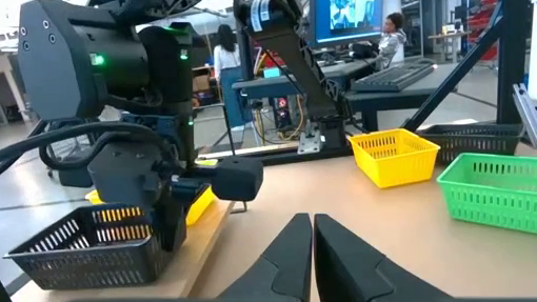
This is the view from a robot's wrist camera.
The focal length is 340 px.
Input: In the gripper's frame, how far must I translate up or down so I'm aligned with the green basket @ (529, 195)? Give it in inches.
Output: It's 4.8 inches down.
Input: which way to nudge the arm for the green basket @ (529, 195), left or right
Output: The answer is right.
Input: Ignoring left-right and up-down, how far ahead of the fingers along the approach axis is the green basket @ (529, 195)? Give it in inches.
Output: About 11.7 inches.
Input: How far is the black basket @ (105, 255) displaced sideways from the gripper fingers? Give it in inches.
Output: That's 7.7 inches left.
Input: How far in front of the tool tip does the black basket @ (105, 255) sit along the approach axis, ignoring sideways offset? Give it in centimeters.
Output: Close to 20.8 centimeters.
